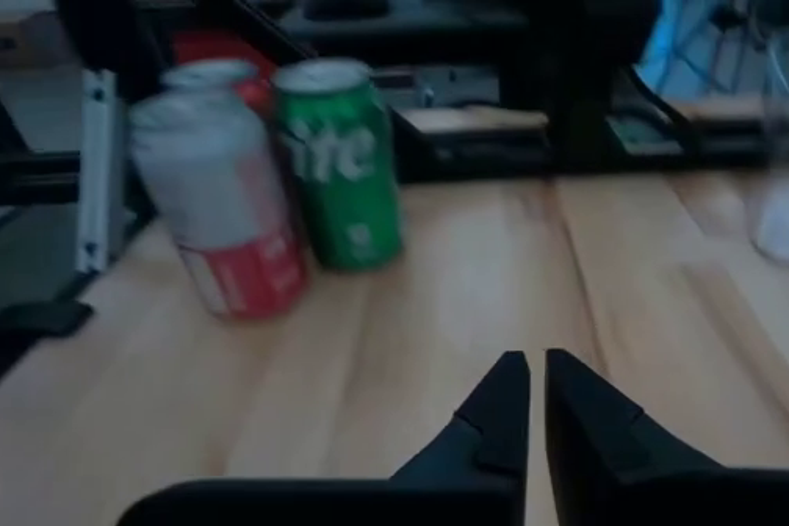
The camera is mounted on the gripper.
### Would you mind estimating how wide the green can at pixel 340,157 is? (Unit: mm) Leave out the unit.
58

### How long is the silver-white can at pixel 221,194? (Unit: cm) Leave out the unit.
15.7

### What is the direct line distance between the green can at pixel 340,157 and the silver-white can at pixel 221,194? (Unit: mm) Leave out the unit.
66

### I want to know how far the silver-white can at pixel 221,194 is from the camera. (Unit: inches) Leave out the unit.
10.1

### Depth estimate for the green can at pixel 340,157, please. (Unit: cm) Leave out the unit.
28.6

